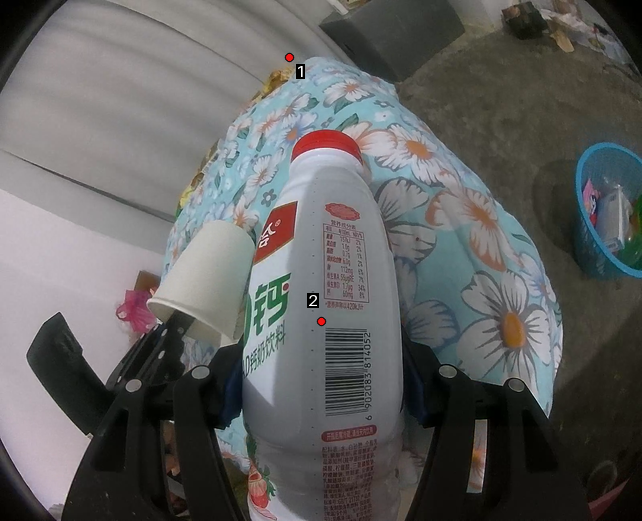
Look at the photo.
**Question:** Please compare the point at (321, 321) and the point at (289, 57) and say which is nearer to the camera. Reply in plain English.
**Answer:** Looks like the point at (321, 321).

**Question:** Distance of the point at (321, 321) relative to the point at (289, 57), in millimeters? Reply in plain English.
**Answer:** Just about 1194 millimeters.

